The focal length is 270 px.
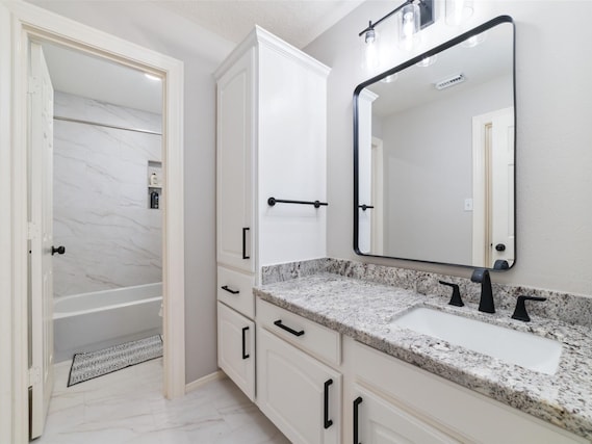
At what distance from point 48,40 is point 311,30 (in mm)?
1495

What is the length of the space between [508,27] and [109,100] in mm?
3453

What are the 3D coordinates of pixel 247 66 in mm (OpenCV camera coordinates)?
(-275, -885, 1512)

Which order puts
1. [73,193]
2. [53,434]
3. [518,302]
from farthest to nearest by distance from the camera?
[73,193], [53,434], [518,302]

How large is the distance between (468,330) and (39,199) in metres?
2.13

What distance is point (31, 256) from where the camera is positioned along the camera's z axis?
139cm

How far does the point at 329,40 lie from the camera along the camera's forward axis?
1.77 metres

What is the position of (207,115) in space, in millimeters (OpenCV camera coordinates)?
(-606, -730, 1840)

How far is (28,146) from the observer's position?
1369 mm

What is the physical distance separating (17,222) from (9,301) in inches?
14.4

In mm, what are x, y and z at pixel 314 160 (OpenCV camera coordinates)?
(124, -397, 1720)

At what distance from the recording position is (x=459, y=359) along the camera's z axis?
0.66 meters

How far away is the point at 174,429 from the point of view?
146 cm

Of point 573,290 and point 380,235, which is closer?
point 573,290

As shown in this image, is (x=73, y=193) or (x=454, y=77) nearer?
(x=454, y=77)

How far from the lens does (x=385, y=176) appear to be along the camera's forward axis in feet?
4.95

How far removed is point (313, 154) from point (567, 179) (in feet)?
3.91

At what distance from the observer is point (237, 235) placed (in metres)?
1.63

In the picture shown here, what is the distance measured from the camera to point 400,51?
4.60 feet

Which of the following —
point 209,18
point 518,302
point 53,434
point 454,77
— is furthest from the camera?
point 209,18

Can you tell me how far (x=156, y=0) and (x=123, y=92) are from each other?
4.58 feet

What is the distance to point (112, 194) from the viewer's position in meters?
3.06

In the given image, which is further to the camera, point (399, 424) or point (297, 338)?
point (297, 338)
